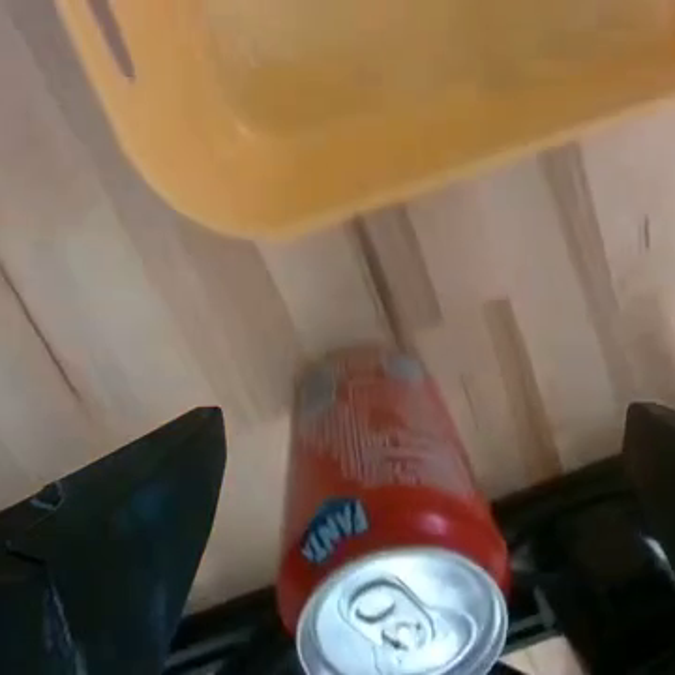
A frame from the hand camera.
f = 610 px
[INFO] jaws-to-red can at pixel (396, 570) translation: 0 inches to the left / 2 inches down / 1 inch forward
